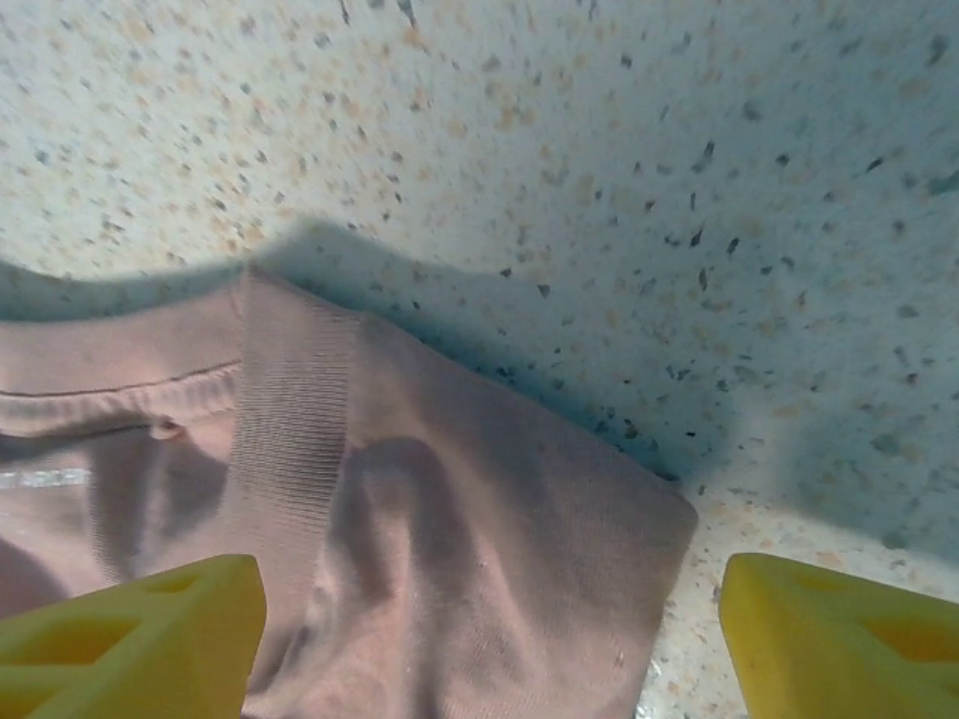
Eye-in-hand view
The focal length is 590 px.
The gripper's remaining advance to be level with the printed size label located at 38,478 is 4 cm.
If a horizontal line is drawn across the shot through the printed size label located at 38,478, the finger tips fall below it.
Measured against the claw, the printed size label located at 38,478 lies left.
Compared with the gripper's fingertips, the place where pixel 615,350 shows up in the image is higher.
